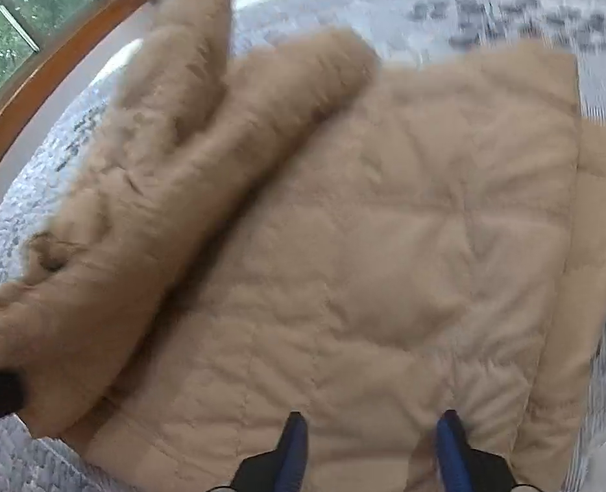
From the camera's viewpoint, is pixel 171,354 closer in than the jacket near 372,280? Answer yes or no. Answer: no
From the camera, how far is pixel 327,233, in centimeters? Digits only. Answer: 16.0
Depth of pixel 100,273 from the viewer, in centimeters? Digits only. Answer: 14.9
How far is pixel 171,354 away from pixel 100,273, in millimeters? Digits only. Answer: 53
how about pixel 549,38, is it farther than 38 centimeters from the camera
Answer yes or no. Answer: no
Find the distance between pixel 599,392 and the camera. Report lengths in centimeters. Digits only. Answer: 12.0
